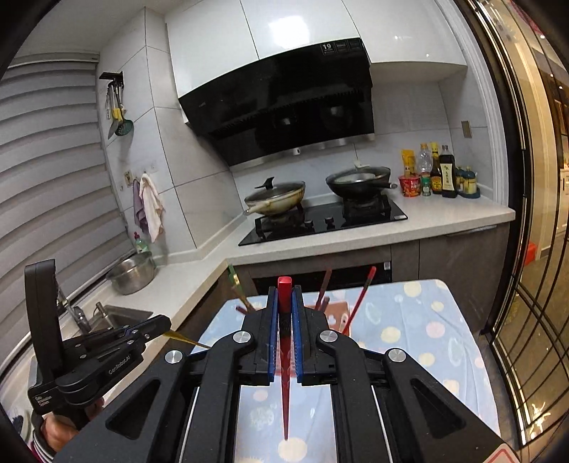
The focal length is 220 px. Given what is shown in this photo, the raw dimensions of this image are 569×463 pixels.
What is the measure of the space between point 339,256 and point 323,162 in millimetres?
665

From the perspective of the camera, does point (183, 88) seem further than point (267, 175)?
No

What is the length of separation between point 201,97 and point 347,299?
1039mm

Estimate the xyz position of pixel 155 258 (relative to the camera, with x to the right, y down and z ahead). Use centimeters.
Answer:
(-70.8, 10.4, 104.0)

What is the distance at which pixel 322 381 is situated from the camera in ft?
0.204

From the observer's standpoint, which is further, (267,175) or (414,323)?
(267,175)

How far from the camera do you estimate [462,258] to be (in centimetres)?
70.2

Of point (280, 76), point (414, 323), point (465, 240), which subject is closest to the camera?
point (414, 323)

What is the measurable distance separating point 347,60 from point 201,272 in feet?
3.522

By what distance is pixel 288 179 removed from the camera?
132.2cm

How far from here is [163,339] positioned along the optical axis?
1.705 feet

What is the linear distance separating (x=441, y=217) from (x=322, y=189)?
73.7cm

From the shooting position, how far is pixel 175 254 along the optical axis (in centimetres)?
99.1

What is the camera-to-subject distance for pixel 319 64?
69.8 cm

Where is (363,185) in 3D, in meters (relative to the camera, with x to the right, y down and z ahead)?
(0.328, -0.227, 0.875)

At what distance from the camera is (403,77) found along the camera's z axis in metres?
0.820

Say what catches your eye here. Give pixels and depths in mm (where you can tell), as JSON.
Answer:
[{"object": "basket", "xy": [336, 313], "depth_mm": 376}, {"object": "thin yellowish chopstick", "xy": [183, 338]}, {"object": "red chopstick", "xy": [284, 342]}]

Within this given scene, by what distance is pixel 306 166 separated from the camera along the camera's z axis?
1.267 meters
